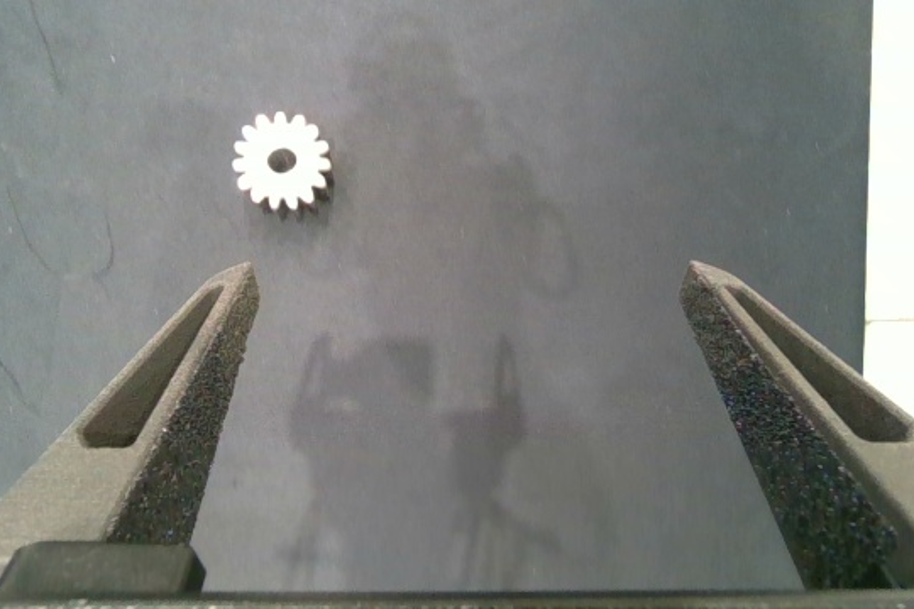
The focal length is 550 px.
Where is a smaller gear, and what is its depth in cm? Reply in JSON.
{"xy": [281, 163], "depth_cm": 29.8}
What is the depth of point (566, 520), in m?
0.32
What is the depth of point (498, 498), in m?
0.32
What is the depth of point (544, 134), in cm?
33.0
